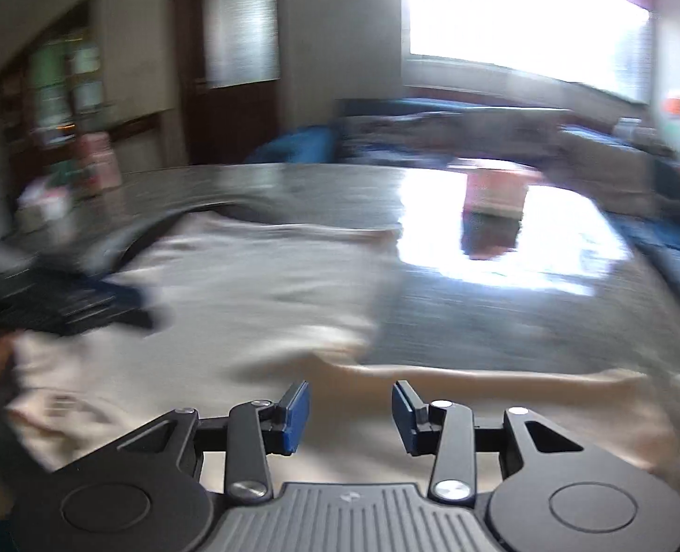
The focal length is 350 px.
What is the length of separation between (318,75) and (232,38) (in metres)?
0.896

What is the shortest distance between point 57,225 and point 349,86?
5.854 ft

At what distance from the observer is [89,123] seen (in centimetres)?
196.2

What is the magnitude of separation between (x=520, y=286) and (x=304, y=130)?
1.689 meters

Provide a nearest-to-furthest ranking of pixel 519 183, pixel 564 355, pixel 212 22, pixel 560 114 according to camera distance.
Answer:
pixel 564 355, pixel 519 183, pixel 560 114, pixel 212 22

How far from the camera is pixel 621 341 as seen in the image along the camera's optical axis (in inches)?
8.90

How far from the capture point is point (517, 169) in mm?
425

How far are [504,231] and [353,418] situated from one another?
322 millimetres

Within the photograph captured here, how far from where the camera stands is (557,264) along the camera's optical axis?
1.088 feet

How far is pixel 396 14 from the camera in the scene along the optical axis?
62.63 inches

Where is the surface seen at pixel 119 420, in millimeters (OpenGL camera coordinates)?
(-143, -89, -176)

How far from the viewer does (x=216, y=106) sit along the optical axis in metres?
2.255

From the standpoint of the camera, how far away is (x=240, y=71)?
2.198 m

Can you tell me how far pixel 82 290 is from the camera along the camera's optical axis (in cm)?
16.2

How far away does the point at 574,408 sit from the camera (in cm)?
18.0

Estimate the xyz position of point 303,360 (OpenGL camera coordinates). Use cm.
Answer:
(-2.2, -5.2, -20.8)

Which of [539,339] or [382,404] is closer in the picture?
[382,404]

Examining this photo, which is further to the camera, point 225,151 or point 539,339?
point 225,151

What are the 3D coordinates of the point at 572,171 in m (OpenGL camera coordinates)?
(1.257, 0.602, -1.526)

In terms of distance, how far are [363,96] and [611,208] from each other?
1.541m

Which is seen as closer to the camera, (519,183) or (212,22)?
(519,183)

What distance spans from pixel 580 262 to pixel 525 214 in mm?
106

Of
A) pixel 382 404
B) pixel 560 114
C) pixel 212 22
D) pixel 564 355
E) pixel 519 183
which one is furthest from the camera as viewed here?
pixel 212 22
